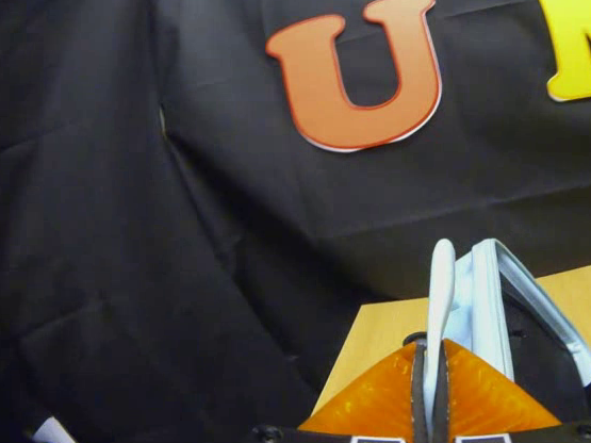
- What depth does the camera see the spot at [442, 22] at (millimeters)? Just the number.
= 417
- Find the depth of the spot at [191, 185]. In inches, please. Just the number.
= 27.6
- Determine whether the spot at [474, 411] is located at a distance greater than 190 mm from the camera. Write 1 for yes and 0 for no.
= 0
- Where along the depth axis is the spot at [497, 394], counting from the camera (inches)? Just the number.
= 3.2
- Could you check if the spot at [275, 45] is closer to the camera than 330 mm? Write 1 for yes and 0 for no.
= 0
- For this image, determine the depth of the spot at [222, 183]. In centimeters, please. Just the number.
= 67.0
